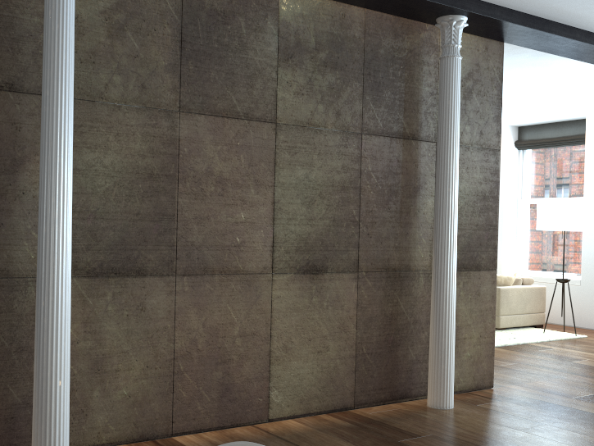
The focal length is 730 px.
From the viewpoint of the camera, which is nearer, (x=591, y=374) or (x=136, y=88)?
(x=136, y=88)

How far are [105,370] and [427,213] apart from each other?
2786 mm

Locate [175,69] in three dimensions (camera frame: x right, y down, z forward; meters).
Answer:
(-0.74, -0.94, 4.42)

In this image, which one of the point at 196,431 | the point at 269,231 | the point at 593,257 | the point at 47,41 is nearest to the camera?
the point at 47,41

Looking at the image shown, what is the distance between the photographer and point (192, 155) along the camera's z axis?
449cm

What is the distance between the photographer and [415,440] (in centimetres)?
456

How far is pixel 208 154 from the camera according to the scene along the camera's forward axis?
15.0 ft

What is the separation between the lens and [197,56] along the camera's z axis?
451 centimetres

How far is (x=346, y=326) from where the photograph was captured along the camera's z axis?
524 cm

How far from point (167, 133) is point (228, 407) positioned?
1797 millimetres

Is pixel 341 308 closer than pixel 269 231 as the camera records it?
No

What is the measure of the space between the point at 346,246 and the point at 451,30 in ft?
5.83

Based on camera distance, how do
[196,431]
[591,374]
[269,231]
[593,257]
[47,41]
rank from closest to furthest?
[47,41] → [196,431] → [269,231] → [591,374] → [593,257]

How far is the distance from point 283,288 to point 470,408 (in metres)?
1.76

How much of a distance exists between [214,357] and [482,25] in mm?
3237

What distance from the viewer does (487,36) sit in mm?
5987

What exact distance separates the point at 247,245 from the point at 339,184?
0.88 m

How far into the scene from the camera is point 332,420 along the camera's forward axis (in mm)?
4982

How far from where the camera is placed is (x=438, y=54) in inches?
227

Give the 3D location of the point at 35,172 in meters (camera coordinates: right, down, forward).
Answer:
(-1.43, -0.28, 3.92)

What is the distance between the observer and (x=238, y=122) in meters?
4.69

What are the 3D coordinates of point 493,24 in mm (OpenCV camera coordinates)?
(1487, -1506, 5636)

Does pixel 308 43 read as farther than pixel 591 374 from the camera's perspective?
No
